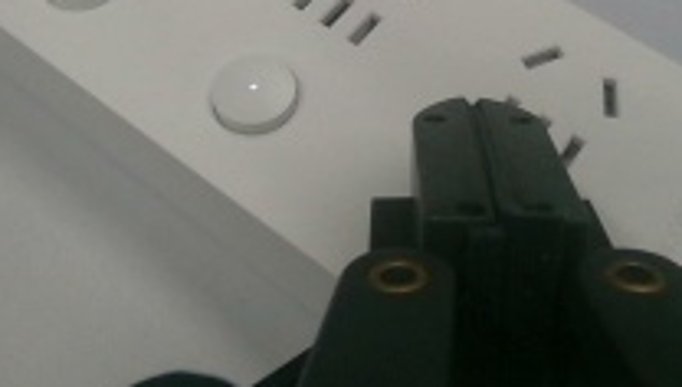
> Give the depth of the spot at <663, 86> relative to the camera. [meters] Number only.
0.120
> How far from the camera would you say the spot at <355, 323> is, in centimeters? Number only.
6.6
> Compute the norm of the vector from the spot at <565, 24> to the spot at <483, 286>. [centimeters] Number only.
7.0
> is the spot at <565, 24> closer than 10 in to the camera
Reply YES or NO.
YES
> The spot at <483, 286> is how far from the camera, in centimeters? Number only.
7.6
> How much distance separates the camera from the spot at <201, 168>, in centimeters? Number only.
11.7
